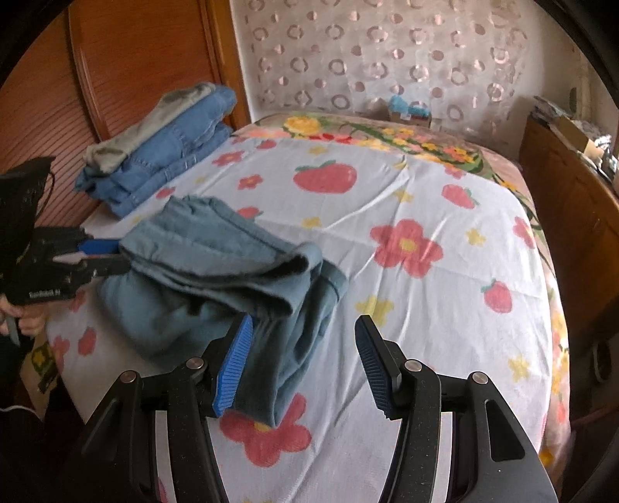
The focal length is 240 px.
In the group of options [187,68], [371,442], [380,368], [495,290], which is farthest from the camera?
[187,68]

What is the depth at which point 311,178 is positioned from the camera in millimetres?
281

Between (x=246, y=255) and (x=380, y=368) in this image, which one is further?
(x=246, y=255)

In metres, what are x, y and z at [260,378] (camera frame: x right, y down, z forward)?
(-0.024, 0.071, 0.124)

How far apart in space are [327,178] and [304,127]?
100.8cm

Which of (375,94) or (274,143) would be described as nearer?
(274,143)

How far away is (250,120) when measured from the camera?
6.691 ft

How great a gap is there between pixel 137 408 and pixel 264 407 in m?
0.083

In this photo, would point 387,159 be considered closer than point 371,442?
No

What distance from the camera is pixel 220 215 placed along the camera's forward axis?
24.3cm

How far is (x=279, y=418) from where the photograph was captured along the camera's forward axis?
116 millimetres

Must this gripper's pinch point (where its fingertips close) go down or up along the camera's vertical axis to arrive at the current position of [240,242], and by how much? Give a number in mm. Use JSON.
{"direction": "up", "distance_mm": 49}

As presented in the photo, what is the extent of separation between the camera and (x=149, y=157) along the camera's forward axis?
0.870 feet

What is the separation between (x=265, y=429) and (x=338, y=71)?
207.9 centimetres

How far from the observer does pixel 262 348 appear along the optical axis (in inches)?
5.33

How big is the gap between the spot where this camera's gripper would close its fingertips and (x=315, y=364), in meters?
0.036

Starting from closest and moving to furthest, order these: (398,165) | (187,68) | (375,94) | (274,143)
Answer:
(398,165) < (274,143) < (187,68) < (375,94)

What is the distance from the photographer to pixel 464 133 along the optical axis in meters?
1.363

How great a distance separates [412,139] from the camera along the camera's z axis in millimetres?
972

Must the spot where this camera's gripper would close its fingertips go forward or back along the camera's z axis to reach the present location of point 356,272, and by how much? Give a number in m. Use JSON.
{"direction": "forward", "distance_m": 0.056}

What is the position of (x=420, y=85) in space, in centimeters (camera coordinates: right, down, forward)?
(88.9, -129.1, 129.2)

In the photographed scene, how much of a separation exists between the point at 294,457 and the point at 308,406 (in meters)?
0.035

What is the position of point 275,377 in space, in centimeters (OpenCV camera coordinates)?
(-1.6, 6.9, 12.4)

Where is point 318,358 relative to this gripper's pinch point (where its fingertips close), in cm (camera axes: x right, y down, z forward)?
(0.9, 3.0, 1.6)

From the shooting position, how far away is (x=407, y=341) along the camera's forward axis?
14.4 cm

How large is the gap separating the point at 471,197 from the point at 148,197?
0.455 m

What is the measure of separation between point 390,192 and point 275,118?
121.5cm
